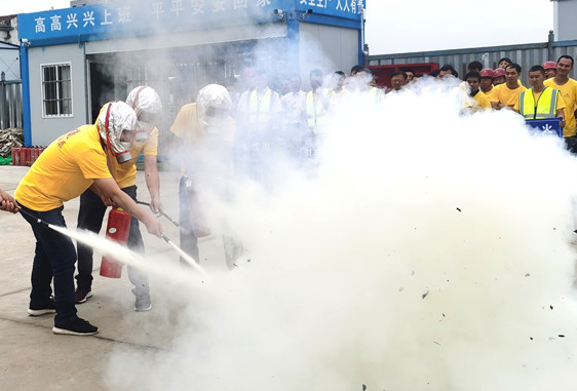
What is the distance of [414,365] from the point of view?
248 cm

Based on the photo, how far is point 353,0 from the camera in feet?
40.0

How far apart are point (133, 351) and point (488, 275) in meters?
2.15

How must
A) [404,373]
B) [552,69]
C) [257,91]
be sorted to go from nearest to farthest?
[404,373], [257,91], [552,69]

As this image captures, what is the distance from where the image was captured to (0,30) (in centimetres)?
4350

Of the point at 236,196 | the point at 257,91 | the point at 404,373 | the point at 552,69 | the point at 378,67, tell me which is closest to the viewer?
the point at 404,373

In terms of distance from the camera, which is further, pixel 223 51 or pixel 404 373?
pixel 223 51

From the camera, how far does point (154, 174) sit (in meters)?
4.97

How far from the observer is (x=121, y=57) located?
13.6 meters

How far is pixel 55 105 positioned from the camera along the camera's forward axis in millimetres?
15137

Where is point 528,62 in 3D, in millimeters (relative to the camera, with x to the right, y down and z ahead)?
(4524, -2548, 13786)

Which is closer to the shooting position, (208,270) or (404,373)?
(404,373)

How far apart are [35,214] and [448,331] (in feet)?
9.09

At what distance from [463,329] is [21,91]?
57.2ft

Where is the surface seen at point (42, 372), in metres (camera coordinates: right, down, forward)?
(-1.32, 0.95, 3.61)

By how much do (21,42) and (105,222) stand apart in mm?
8526

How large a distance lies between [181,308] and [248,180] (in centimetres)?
128

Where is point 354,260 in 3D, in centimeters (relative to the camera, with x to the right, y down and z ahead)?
(24, 24, 257)

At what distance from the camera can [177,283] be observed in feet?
15.9

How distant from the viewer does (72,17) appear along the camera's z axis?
45.5 feet

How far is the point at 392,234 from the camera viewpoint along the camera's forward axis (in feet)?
8.33

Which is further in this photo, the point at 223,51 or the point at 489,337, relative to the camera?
the point at 223,51

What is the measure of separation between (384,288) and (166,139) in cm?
1023
